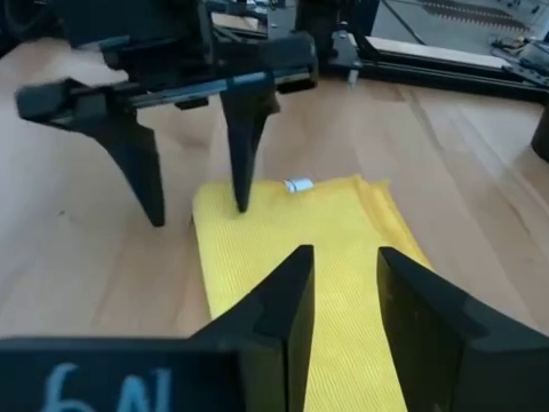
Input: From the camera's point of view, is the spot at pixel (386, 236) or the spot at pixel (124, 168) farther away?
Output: the spot at pixel (386, 236)
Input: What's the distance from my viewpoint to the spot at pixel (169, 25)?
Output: 19.0 cm
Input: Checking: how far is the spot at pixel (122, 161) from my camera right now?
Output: 23.5 cm
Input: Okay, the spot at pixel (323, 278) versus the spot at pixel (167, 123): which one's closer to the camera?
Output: the spot at pixel (323, 278)
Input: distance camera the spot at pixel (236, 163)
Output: 23.6 cm
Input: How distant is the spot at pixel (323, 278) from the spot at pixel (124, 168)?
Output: 14.4 cm
